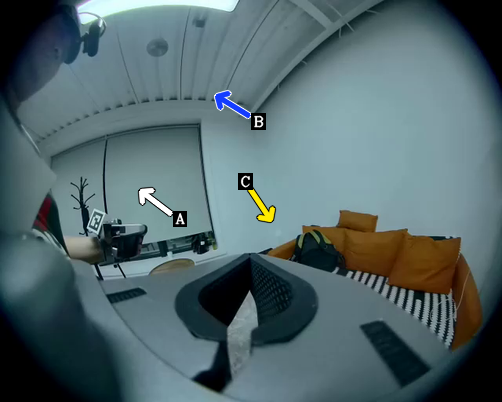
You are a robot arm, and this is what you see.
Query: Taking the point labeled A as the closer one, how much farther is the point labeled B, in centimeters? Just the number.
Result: 21
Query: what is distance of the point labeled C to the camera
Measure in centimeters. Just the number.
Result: 202
